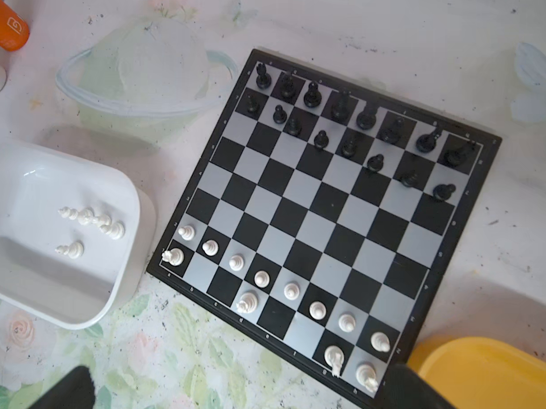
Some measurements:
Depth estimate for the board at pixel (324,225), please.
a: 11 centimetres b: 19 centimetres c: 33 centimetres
c
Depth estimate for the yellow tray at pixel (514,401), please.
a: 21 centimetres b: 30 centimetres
b
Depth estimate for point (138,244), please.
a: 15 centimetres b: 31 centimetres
b
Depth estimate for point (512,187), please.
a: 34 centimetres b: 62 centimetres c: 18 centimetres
a
